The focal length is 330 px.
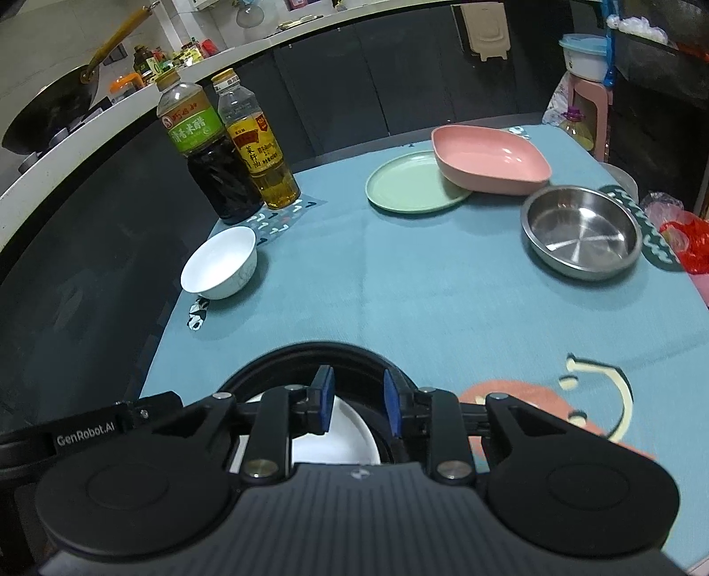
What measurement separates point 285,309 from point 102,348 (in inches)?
11.27

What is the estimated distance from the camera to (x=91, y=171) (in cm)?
33.9

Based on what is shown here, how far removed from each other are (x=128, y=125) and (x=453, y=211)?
527mm

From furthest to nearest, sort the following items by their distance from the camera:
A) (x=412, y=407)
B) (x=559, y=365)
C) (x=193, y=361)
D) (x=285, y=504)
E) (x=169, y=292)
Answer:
1. (x=169, y=292)
2. (x=193, y=361)
3. (x=559, y=365)
4. (x=412, y=407)
5. (x=285, y=504)

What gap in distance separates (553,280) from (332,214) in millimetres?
260

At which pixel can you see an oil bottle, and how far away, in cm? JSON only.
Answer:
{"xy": [261, 151], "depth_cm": 38.1}

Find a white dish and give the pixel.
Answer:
[336,443]

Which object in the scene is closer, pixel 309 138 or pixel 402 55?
pixel 402 55

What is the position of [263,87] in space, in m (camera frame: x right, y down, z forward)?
(-0.343, -0.759, 1.004)

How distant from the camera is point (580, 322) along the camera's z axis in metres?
0.207

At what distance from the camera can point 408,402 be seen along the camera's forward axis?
9.8cm

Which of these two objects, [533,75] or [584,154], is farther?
[533,75]

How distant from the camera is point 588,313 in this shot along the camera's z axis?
0.685 ft

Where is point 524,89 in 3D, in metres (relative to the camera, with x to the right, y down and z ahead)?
(0.775, -0.950, 1.168)

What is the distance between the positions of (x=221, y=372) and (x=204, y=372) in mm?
23

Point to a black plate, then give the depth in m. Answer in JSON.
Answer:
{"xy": [310, 352], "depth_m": 0.209}

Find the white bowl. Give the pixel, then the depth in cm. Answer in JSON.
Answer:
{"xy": [219, 264], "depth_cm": 36.9}

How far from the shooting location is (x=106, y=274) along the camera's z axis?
0.372 meters

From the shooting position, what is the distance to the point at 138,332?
418mm

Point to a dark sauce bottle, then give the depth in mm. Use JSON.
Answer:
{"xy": [208, 164], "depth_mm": 391}

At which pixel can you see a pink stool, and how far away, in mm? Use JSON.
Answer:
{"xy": [601, 118], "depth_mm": 714}

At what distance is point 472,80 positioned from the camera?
1178 mm

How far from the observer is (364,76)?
1209 mm
